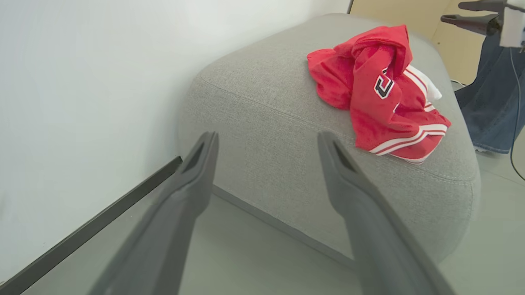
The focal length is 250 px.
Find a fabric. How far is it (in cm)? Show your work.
Pixel: (369, 83)
Opposite edges: (350, 39), (415, 163)
Apparent size = √((415 − 350)² + (163 − 39)²) = 140 px
True size ≈ 19.9 cm
Depth = focal length × true size / apparent size = 250 × 19.9 / 140 = 35.5 cm
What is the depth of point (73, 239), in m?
0.451
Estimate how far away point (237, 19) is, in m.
0.610
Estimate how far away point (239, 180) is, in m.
0.456
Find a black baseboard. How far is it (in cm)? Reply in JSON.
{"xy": [35, 271], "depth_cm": 39.3}
